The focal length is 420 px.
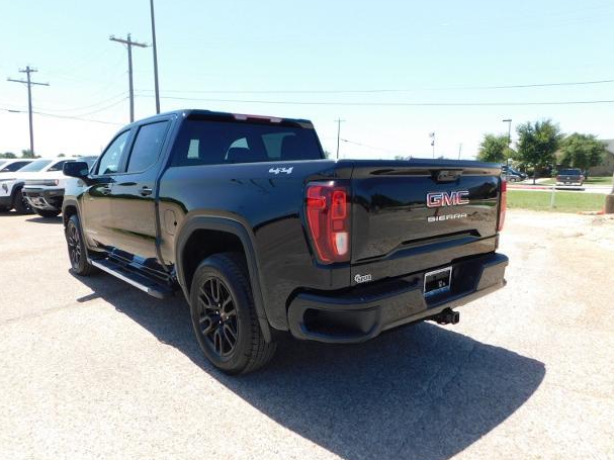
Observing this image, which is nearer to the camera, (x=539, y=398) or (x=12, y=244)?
(x=539, y=398)

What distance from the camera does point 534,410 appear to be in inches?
103

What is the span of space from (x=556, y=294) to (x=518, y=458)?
3.47 metres

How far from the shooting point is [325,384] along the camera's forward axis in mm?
2930

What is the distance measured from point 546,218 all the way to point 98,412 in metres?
13.3

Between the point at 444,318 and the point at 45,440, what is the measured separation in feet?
8.29

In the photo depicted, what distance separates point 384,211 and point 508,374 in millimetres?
1701

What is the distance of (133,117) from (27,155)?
38200mm

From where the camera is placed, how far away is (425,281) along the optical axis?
105 inches

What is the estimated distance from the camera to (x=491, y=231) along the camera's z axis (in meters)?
3.21

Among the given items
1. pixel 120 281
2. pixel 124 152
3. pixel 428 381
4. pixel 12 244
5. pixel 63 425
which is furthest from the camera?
pixel 12 244

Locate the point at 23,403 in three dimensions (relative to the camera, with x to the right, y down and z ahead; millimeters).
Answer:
(-1795, 1102, 2651)

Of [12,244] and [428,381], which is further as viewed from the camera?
[12,244]

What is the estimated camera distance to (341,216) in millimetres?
2178

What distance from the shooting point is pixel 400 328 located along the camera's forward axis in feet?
8.28

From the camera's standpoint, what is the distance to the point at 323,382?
2.96m

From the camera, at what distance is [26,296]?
193 inches

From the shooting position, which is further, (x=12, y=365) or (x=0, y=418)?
(x=12, y=365)

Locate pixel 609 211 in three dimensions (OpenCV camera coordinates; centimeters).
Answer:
(863, -52, 1214)

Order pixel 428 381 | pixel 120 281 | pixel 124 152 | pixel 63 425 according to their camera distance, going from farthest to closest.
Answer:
pixel 120 281 > pixel 124 152 > pixel 428 381 > pixel 63 425

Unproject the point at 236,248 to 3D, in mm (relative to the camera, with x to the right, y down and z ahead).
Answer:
(-518, 133, 3070)

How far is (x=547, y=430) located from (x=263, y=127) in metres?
3.28

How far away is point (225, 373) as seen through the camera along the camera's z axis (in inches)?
119
